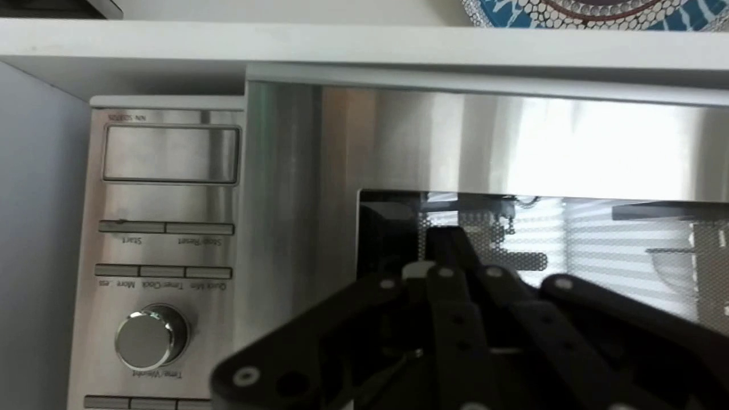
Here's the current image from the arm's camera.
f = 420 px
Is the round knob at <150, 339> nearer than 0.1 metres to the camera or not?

No

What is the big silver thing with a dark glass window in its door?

A microwave oven

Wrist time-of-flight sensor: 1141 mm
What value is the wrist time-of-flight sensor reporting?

1141 mm

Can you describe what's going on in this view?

A black gripper is in front of a stainless steel microwave that sits inside a white shelf unit, and the image appears upside down. The microwave's controls are on the left, and its glossy door reflects the room. Part of a patterned blue and white item shows at the top right.

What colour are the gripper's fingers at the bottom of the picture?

The gripper's fingers are black.

